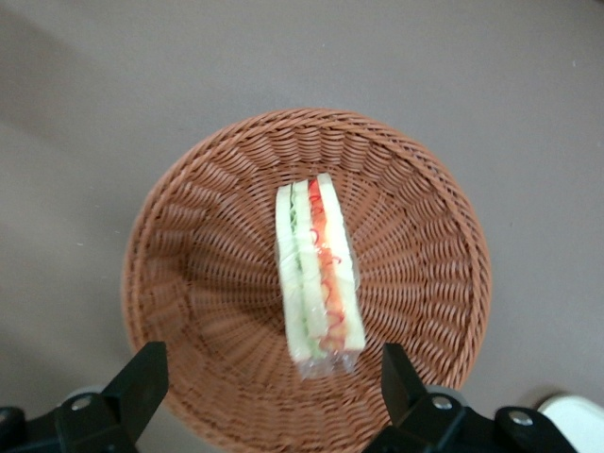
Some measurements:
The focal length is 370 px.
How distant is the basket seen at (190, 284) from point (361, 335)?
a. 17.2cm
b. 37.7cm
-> a.
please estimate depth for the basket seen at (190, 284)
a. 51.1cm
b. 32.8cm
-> b.
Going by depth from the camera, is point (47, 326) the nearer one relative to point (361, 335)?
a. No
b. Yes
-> a.
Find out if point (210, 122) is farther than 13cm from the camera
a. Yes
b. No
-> a.
